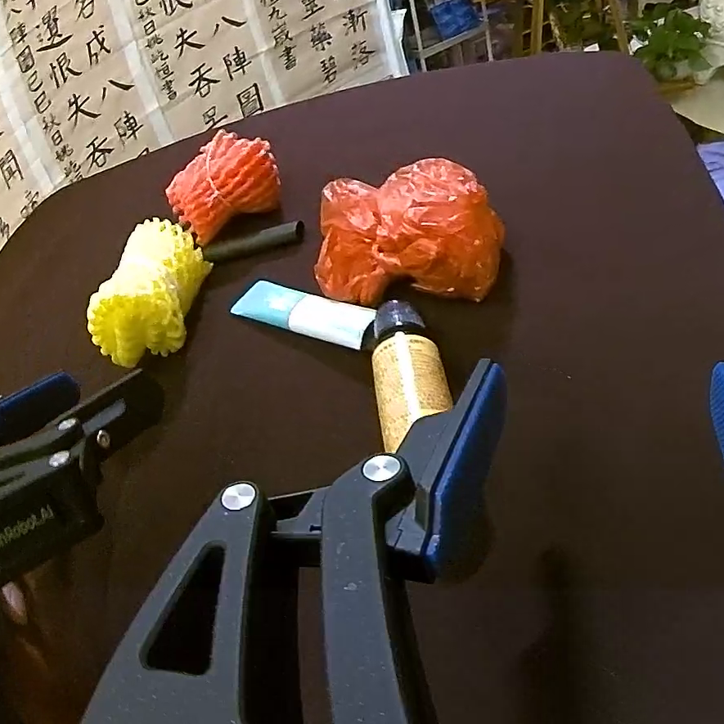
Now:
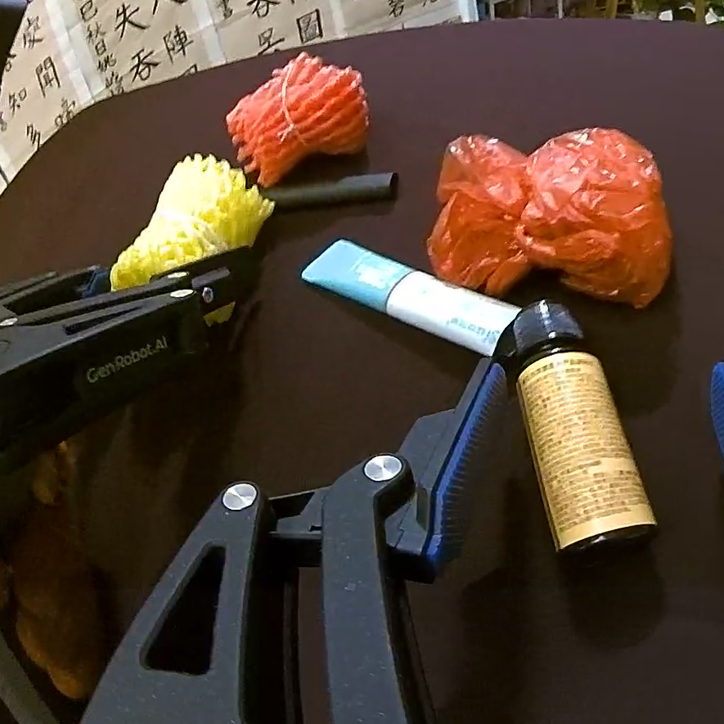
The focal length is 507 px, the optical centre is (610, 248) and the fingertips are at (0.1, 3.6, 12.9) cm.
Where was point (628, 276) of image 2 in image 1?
[457, 273]
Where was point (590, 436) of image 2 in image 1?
[418, 395]
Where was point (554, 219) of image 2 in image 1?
[395, 235]
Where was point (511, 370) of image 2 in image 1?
[370, 356]
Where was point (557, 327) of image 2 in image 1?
[402, 319]
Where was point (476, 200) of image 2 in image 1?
[345, 230]
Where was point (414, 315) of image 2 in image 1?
[308, 327]
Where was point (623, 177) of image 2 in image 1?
[443, 193]
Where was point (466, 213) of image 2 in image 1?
[340, 242]
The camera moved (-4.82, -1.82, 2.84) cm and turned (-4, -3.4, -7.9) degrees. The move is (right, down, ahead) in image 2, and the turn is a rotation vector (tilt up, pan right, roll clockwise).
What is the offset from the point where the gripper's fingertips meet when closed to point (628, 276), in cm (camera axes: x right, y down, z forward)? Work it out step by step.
In image 1: (457, 273)
Lens distortion: small
With the camera's turn undone = (457, 273) rotated by (4, 3.4, 7.9) degrees = (490, 219)
Shift in x = 490 - 628 = -138 px
Pixels from centre = 490 - 610 = -120 px
Depth = (focal length * move right - pixels from centre * move ahead) / shift = (507 * (-4.82) - (-120) * 2.84) / (-138) = (-2443.74 - (-340.8)) / (-138) = -2102.94 / (-138) = 15.2 cm
Right of the camera = (x - centre x) * depth / focal length = (628 - 610) * 15.2 / 507 = 0.5 cm
Down from the camera = (y - centre y) * depth / focal length = (276 - 248) * 15.2 / 507 = 0.8 cm
Offset = (right, down, depth) - fingertips = (0.5, 0.8, 15.2) - (0.1, 3.6, 12.9) = (0.4, -2.8, 2.3) cm
If I closed now, would that point be between the fingertips? no
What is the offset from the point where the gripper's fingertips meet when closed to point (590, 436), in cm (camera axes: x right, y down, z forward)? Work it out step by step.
In image 1: (418, 395)
Lens distortion: too large to triangulate
Depth: about 11.0 cm
Right of the camera: about -0.5 cm
Down from the camera: about 4.3 cm
Offset = (right, down, depth) - fingertips = (-0.5, 4.3, 11.0) - (0.1, 3.6, 12.9) = (-0.6, 0.7, -1.9) cm
If I closed now, would that point be between the fingertips? yes
